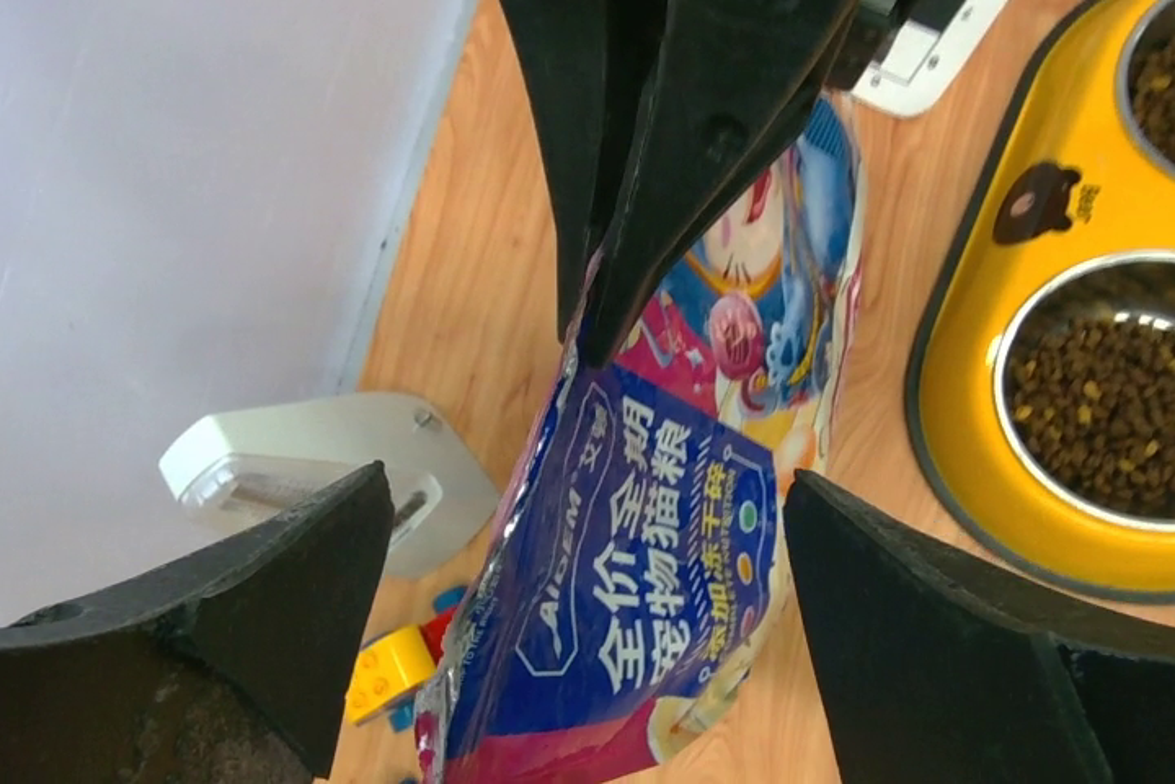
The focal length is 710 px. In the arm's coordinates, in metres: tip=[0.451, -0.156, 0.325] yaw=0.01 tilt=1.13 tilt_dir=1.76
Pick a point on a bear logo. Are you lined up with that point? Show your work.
Bear logo: pixel (1035, 204)
Spot straight below the gripper: (687, 505)
Offset right in the image ≈ 0.154 m
Offset up in the image ≈ 0.167 m
Image right, in the arm's axes = (cos(yaw), sin(yaw)) = (cos(0.01), sin(0.01)) = (1.000, 0.010)
Image up, in the arm's axes = (-sin(yaw), cos(yaw)) = (-0.010, 1.000)
Move = offset right × image right + offset up × image up = 0.154 × (1.000, 0.010) + 0.167 × (-0.010, 1.000) = (0.152, 0.169) m
New position = tip + move = (0.451, -0.156) + (0.152, 0.169) = (0.603, 0.013) m
Distance to move = √(0.152² + 0.169²) = 0.227 m
Lined up (within 0.02 m)? 0.227 ≥ 0.02, so no
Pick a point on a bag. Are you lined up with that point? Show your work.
Bag: pixel (622, 608)
Spot straight below the gripper: (687, 505)
Offset right in the image ≈ -0.010 m
Offset up in the image ≈ -0.031 m
Image right, in the arm's axes = (cos(yaw), sin(yaw)) = (cos(0.01), sin(0.01)) = (1.000, 0.010)
Image up, in the arm's axes = (-sin(yaw), cos(yaw)) = (-0.010, 1.000)
Move = offset right × image right + offset up × image up = -0.010 × (1.000, 0.010) + (-0.031) × (-0.010, 1.000) = (-0.010, -0.031) m
New position = tip + move = (0.451, -0.156) + (-0.010, -0.031) = (0.441, -0.187) m
Distance to move = √((-0.010)² + (-0.031)²) = 0.033 m
Lined up (within 0.02 m)? 0.033 ≥ 0.02, so no
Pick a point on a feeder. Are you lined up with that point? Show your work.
Feeder: pixel (1107, 237)
Spot straight below the gripper: (687, 505)
Offset right in the image ≈ 0.183 m
Offset up in the image ≈ 0.143 m
Image right, in the arm's axes = (cos(yaw), sin(yaw)) = (cos(0.01), sin(0.01)) = (1.000, 0.010)
Image up, in the arm's axes = (-sin(yaw), cos(yaw)) = (-0.010, 1.000)
Move = offset right × image right + offset up × image up = 0.183 × (1.000, 0.010) + 0.143 × (-0.010, 1.000) = (0.182, 0.145) m
New position = tip + move = (0.451, -0.156) + (0.182, 0.145) = (0.633, -0.011) m
Distance to move = √(0.182² + 0.145²) = 0.233 m
Lined up (within 0.02 m)? 0.233 ≥ 0.02, so no
